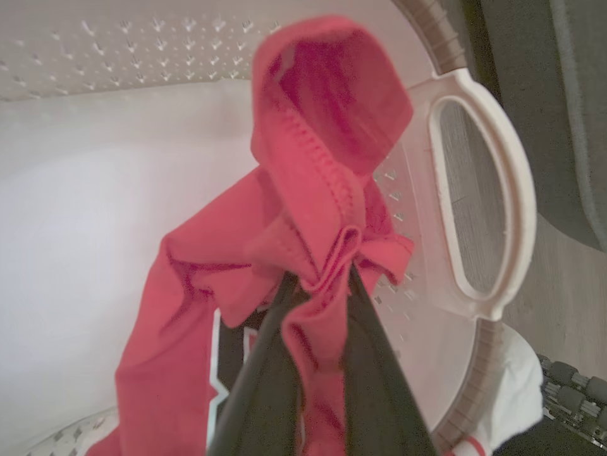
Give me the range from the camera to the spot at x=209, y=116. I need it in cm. 18.3 cm
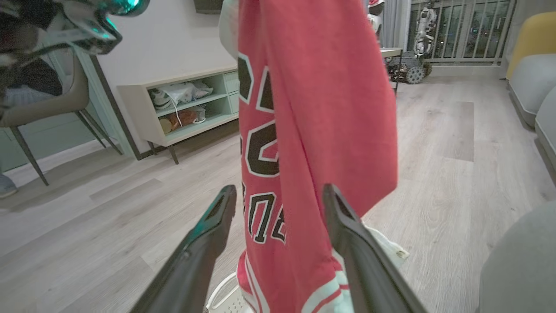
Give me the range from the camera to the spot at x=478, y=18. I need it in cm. 265.3 cm
